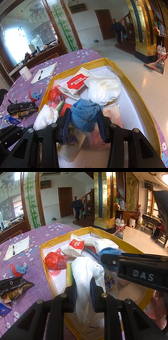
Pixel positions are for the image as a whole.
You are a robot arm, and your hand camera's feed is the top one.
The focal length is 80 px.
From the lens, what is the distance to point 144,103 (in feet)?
0.334

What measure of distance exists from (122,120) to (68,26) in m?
1.436

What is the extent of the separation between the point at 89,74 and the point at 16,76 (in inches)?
64.35

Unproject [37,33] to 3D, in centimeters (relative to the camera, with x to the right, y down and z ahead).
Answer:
(-79.6, -89.9, 98.6)

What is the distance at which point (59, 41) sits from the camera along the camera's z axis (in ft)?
3.494

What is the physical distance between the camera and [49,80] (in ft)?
1.312

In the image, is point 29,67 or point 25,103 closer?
point 25,103

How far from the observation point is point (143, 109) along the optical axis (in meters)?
0.102

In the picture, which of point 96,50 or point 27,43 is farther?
point 96,50

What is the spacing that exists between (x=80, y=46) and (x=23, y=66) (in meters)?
1.044

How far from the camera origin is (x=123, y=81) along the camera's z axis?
0.608 ft

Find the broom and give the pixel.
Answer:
(152, 67)

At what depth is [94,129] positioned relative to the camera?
110 millimetres

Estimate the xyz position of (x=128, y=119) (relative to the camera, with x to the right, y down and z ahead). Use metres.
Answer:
(0.090, 0.070, 0.128)

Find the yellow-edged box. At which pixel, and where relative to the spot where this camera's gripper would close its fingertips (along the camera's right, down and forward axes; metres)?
[133, 94], offset (0.105, -0.024, 0.013)

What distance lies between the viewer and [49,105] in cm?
23.0

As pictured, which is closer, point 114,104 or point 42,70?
point 114,104

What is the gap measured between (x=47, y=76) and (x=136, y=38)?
212.7 cm

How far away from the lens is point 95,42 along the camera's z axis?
13.311 ft

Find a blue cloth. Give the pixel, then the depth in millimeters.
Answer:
(84, 113), 103 millimeters
